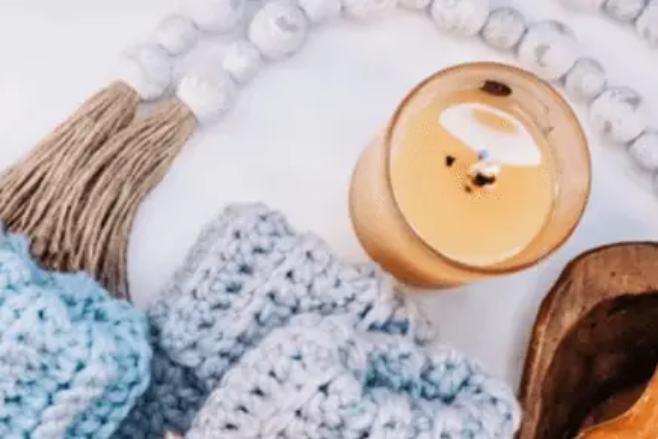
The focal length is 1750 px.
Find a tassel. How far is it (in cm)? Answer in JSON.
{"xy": [109, 198], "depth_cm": 68.3}
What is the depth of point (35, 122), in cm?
70.0
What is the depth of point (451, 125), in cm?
64.5
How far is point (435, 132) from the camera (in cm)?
64.4
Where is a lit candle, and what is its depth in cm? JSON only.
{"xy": [473, 178], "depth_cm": 64.0}
